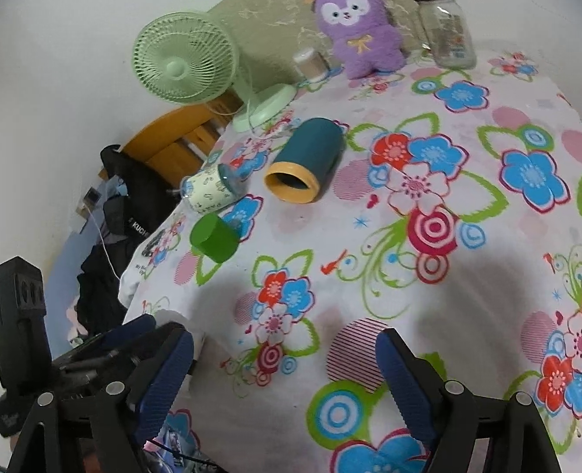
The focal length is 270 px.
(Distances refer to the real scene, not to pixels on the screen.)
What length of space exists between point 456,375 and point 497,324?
4.8 centimetres

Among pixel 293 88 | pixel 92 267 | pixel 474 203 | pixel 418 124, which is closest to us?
pixel 474 203

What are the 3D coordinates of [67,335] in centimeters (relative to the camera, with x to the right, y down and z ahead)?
(-113.8, 47.1, 94.5)

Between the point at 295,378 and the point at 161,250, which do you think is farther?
the point at 161,250

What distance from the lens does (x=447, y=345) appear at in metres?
0.158

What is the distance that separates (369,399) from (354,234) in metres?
0.152

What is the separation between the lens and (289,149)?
30.3 cm

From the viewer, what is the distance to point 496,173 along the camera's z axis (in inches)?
8.05

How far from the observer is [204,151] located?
87.1 centimetres

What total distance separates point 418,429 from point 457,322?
0.420 ft

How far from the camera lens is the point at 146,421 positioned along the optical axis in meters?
0.060

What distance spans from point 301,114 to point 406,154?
0.261 metres

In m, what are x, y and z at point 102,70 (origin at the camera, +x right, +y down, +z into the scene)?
(-0.634, -0.595, 0.627)

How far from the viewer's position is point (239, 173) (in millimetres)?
461

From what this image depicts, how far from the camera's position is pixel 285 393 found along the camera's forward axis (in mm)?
200

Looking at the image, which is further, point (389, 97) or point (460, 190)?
point (389, 97)

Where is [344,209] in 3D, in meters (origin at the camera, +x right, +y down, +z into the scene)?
(0.057, -0.029, 0.283)

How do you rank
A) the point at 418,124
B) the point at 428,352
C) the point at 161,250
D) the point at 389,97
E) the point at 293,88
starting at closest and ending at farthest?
the point at 428,352 → the point at 418,124 → the point at 389,97 → the point at 161,250 → the point at 293,88

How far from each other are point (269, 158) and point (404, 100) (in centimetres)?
23.7

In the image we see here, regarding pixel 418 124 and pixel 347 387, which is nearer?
pixel 347 387

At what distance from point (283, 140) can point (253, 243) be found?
212mm

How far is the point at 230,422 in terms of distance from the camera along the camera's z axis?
0.206 m

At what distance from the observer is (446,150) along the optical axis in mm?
252
